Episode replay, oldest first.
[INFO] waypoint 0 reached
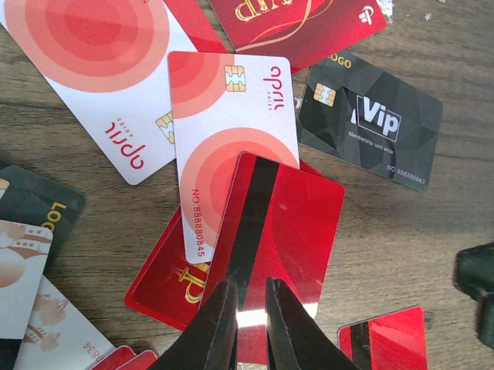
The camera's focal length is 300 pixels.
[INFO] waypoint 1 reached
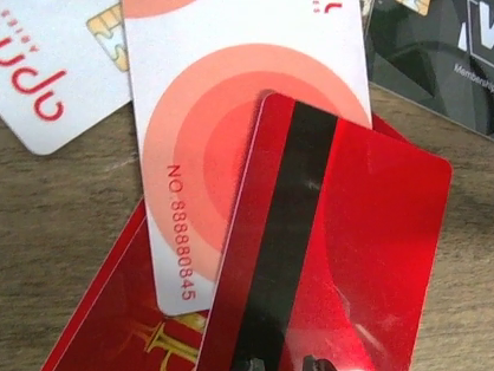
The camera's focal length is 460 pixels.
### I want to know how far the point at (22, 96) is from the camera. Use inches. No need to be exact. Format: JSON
{"value_in": 3}

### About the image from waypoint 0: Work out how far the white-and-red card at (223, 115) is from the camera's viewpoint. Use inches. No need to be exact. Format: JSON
{"value_in": 5}

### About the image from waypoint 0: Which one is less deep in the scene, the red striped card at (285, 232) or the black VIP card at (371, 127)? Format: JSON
{"value": "red striped card"}

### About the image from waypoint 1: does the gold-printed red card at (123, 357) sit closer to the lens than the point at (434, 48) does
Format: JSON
{"value": true}

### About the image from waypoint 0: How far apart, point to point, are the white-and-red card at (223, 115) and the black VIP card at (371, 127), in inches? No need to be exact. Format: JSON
{"value_in": 3}

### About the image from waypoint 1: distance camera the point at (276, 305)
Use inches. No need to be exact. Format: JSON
{"value_in": 4}

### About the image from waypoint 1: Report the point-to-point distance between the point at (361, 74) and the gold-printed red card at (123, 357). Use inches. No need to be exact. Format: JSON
{"value_in": 3}

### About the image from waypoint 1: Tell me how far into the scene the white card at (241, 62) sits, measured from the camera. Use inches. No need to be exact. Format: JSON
{"value_in": 4}

